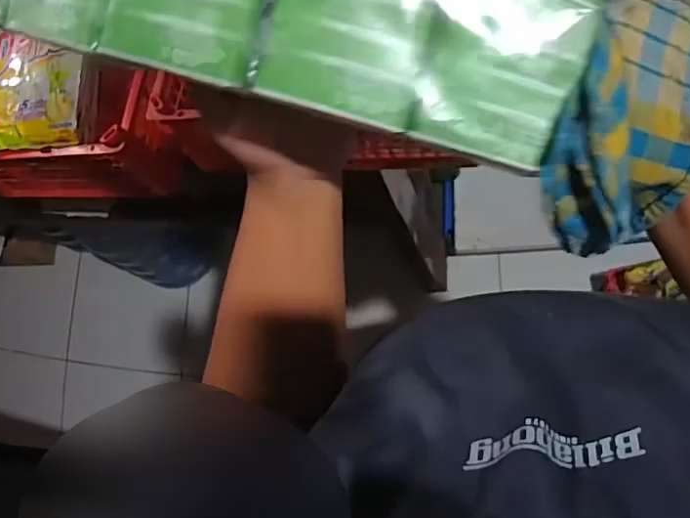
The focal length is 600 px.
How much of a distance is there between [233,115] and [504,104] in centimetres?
15.2

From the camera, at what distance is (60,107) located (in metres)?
0.655

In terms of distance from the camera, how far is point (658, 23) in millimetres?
240

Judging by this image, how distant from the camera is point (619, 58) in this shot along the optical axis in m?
0.245

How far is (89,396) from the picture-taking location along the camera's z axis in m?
1.498

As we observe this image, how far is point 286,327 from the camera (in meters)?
0.371

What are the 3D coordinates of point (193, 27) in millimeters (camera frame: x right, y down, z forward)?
(-67, -96, 237)

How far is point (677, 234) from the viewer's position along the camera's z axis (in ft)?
0.969

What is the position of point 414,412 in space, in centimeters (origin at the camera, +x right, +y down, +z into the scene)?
(3.3, 7.9, 29.7)

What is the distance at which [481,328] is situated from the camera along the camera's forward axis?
0.330 meters

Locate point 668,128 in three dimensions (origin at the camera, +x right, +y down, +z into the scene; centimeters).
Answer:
(15.4, -5.7, 25.1)

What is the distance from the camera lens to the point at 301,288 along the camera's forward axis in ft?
1.196

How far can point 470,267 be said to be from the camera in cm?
135.3
